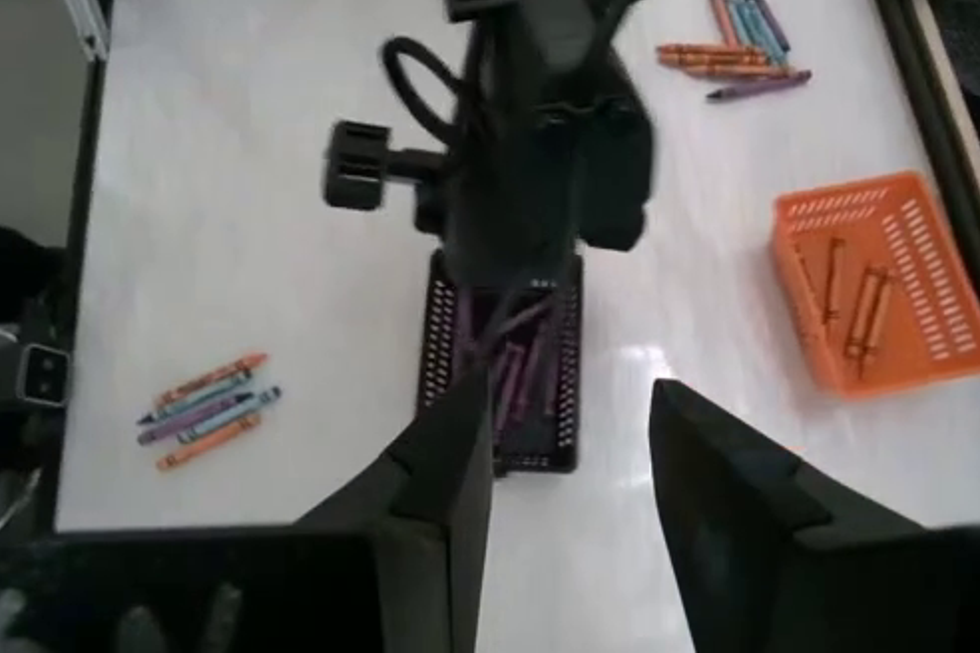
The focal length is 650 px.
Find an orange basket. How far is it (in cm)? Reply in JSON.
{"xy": [893, 325], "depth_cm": 48.4}
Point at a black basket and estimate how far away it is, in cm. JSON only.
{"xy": [534, 442], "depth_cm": 47.7}
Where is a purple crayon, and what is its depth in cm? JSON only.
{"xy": [759, 86], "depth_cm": 55.4}
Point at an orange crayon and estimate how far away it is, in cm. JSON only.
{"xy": [247, 423], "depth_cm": 49.4}
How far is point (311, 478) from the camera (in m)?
0.483
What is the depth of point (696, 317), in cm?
50.4
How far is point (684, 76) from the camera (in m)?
0.569
